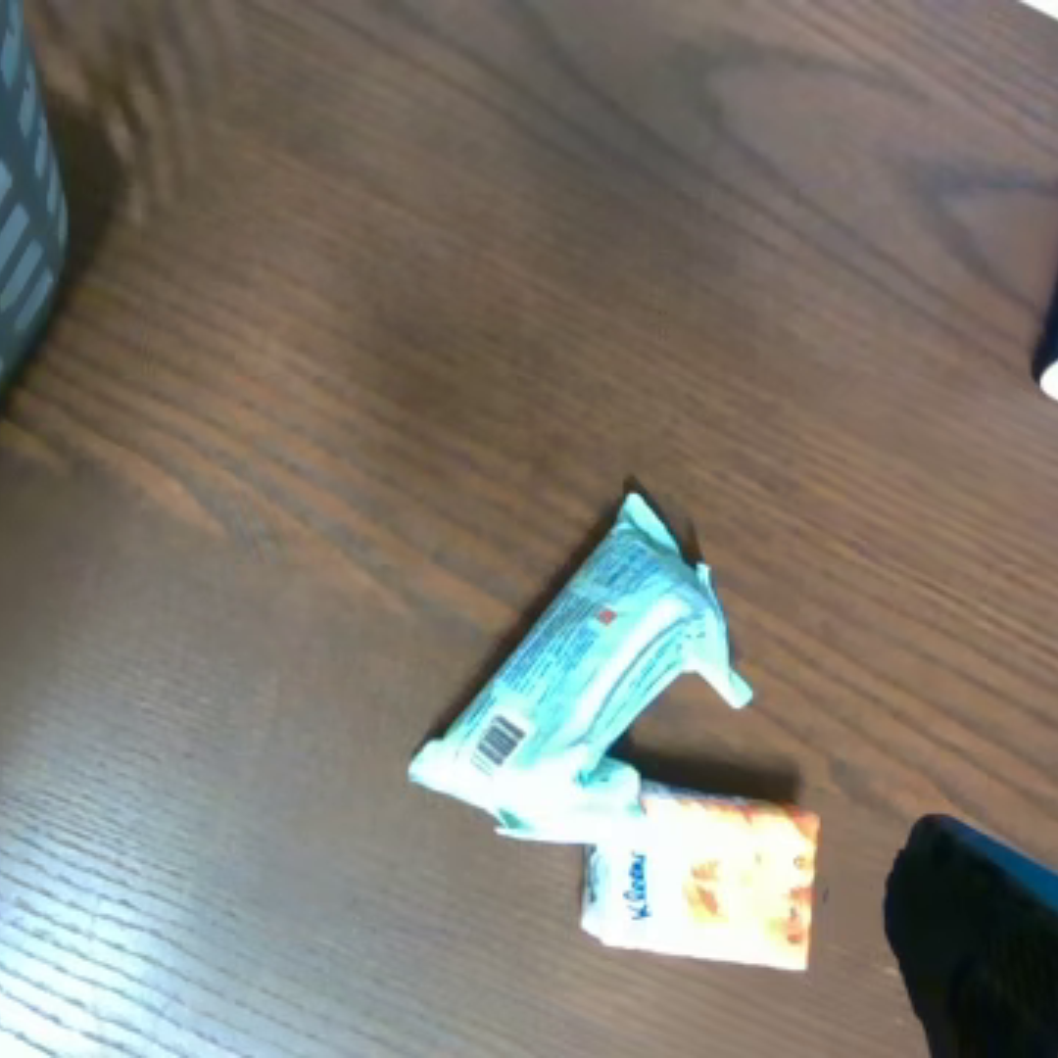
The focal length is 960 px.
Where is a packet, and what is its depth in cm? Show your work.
Position in the image: (630, 630)
Edges: (497, 830), (710, 571)
Apparent size = sqrt((710 - 497)^2 + (830 - 571)^2) = 335 px
Real size ≈ 11.6 cm
Distance from the camera = focal length * real size / apparent size = 960 * 11.6 / 335 = 33.2 cm
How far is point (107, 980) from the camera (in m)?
0.318
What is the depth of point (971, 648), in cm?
37.8
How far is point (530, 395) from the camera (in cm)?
36.2
